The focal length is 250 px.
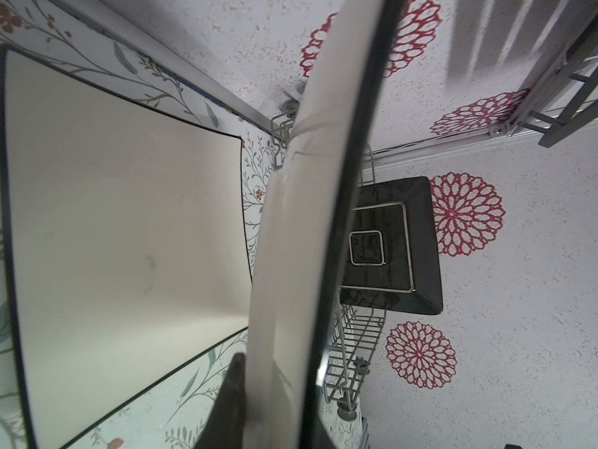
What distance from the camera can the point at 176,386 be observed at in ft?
0.73

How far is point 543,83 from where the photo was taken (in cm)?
45.8

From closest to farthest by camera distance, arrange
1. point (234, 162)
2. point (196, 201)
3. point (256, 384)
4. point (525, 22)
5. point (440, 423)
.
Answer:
point (256, 384) → point (196, 201) → point (234, 162) → point (525, 22) → point (440, 423)

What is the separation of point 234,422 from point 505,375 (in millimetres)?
869

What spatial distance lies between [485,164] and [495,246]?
0.20m

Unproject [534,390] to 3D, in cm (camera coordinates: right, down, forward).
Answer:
(54.2, 36.2, 67.3)

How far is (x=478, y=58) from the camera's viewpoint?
1.331ft

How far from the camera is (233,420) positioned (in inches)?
2.42

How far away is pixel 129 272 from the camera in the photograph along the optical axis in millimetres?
190

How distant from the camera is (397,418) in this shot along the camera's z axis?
792 mm

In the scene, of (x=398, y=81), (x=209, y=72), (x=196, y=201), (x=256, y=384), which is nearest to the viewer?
(x=256, y=384)

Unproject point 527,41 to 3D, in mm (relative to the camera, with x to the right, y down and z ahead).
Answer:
(303, -229, 381)

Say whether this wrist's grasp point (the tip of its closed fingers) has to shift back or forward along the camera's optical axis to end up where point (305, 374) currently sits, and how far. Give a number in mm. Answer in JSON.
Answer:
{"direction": "back", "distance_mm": 41}

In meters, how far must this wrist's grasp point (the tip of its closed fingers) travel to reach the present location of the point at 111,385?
0.16

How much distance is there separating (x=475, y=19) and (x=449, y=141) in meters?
0.42

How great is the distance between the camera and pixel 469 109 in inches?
22.58

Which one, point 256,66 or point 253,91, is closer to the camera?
point 256,66

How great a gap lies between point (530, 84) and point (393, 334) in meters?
0.63

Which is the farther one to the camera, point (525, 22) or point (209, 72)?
point (525, 22)

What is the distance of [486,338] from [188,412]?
752 mm

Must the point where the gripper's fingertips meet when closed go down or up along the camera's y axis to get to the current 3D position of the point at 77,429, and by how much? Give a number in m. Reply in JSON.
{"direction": "down", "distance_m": 0.080}

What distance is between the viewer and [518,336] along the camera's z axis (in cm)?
68.4

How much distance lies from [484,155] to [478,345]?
0.46 meters

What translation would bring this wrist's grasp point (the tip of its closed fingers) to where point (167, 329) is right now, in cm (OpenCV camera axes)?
(-10.8, 4.0, 12.5)

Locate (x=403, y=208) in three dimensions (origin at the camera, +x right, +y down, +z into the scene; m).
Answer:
(0.168, -0.026, 0.444)

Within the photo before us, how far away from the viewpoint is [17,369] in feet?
0.41

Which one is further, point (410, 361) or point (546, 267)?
point (410, 361)
